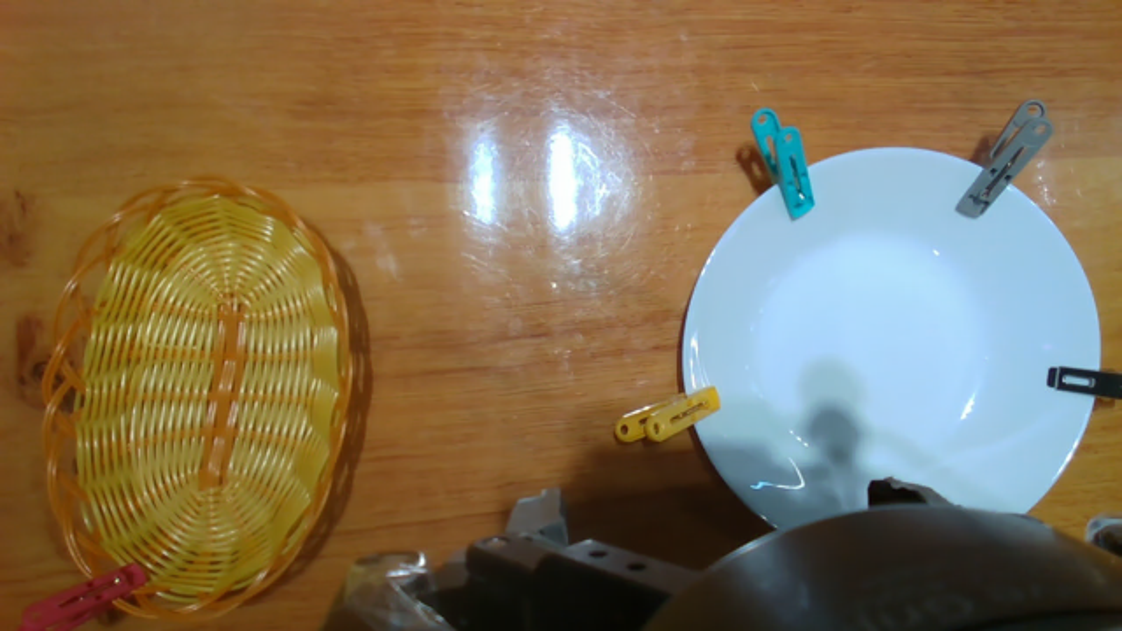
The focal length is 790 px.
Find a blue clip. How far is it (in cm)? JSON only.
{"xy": [777, 139], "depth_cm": 35.6}
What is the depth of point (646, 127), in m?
0.422
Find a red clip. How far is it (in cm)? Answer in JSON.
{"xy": [114, 581], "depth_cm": 38.4}
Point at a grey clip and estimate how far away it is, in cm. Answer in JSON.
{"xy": [1026, 132], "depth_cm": 36.2}
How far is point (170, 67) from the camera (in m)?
0.424
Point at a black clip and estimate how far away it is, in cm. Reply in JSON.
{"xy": [1073, 379], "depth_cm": 39.3}
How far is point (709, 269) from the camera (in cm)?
39.2
